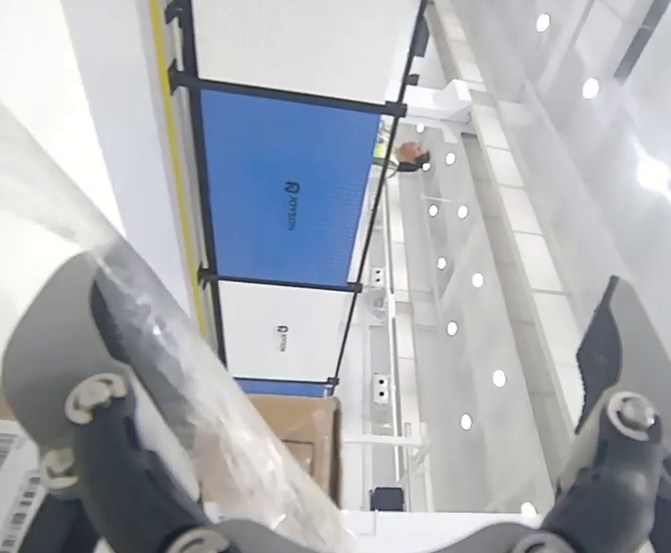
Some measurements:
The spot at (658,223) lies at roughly 4.5 metres from the camera.
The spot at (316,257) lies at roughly 3.1 metres from the camera.
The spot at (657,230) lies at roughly 4.5 metres from the camera.
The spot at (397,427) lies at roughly 6.3 metres from the camera.
